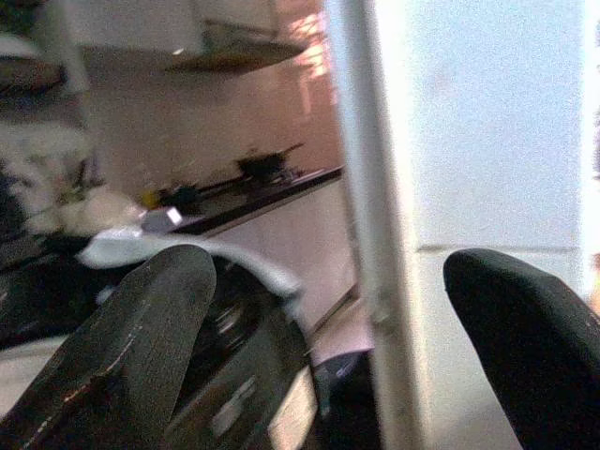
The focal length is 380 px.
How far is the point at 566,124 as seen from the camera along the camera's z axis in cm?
27.1

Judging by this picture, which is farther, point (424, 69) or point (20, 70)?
point (20, 70)

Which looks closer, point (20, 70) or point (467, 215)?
point (467, 215)

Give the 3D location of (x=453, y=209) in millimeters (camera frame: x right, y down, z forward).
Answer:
(129, -16, 325)

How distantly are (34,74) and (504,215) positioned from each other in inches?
44.59

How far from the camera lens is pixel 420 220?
34.2 cm

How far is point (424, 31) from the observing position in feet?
0.96

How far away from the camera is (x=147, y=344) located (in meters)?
0.07

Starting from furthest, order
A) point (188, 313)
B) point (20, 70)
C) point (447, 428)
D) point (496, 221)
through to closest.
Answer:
point (20, 70) → point (447, 428) → point (496, 221) → point (188, 313)

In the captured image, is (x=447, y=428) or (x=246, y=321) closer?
(x=246, y=321)

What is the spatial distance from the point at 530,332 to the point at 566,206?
10.60 inches

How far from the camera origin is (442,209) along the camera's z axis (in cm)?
33.0

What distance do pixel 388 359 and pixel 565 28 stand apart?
0.32 m

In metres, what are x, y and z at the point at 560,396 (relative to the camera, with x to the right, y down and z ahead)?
(0.043, 0.028, 0.064)

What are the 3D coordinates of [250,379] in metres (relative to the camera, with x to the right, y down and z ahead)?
(-0.039, 0.113, 0.284)

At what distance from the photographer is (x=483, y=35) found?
0.908 feet

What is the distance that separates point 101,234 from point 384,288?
1.050 ft

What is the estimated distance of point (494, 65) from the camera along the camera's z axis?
0.28 m

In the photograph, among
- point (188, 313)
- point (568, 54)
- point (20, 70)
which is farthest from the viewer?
point (20, 70)

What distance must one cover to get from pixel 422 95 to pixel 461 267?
250 millimetres

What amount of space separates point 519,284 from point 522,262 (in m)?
0.01

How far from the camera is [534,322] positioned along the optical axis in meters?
0.07

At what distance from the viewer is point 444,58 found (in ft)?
0.96
